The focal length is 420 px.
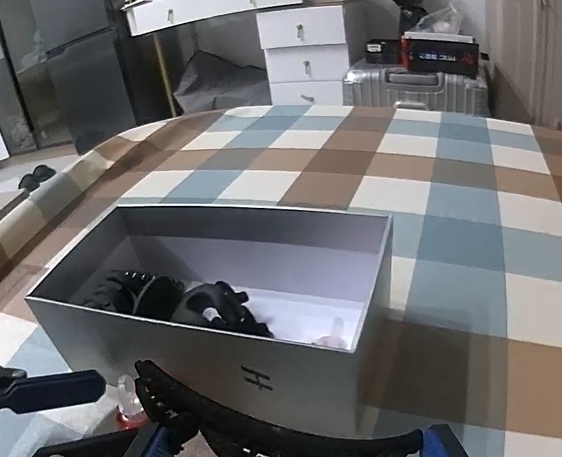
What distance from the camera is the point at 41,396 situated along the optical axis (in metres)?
0.171

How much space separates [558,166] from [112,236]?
43.7cm

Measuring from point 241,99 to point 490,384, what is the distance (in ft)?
5.821

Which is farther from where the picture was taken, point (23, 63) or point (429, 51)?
point (23, 63)

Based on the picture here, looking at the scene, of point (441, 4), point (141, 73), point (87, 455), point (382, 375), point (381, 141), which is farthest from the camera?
point (141, 73)

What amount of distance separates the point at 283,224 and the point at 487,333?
131 millimetres

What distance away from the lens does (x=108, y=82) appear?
1.862m

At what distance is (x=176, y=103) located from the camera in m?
1.936

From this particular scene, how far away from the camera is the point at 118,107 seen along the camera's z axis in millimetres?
1929

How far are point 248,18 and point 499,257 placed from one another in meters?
2.032

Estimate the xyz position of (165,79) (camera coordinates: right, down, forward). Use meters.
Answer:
(-0.551, -0.735, 1.909)

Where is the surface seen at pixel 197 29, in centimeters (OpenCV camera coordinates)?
(-44.5, -108.4, 207.1)

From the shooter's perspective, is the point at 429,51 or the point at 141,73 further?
the point at 141,73

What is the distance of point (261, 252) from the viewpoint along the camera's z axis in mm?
251

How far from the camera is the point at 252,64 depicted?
2089mm

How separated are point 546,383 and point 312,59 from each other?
1557mm

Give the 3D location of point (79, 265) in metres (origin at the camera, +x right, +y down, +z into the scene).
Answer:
(-0.124, 0.018, 0.240)

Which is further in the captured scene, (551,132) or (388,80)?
(388,80)

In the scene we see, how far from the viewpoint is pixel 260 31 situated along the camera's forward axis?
1.533 m

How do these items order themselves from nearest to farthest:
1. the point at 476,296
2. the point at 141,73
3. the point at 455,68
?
the point at 476,296
the point at 455,68
the point at 141,73

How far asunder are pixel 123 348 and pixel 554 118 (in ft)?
5.104

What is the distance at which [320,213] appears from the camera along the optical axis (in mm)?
220

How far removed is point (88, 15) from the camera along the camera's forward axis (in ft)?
5.474
